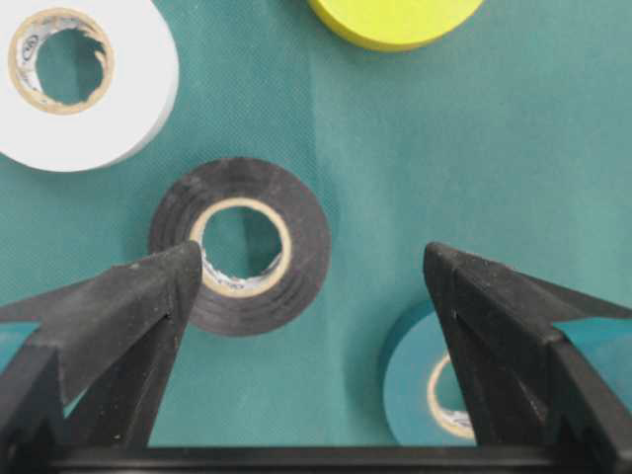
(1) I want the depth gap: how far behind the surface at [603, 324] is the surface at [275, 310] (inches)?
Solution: Relative to the camera, the surface at [275, 310] is deeper than the surface at [603, 324] by 5.1 inches.
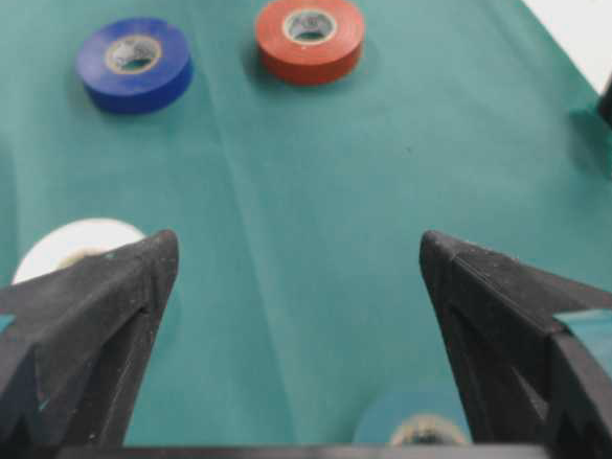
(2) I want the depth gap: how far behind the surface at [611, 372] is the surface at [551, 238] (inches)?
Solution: Relative to the camera, the surface at [551, 238] is deeper than the surface at [611, 372] by 11.4 inches.
